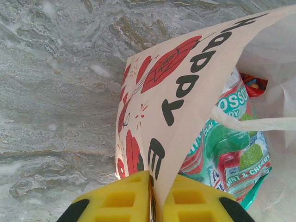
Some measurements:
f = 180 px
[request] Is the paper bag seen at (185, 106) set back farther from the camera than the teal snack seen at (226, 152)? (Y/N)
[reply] N
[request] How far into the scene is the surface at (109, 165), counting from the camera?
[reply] 31.3 centimeters
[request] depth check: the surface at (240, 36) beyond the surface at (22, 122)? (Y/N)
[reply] N
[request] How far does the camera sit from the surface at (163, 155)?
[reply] 7.4 centimeters
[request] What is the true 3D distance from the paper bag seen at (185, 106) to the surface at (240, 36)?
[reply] 3.6 centimeters
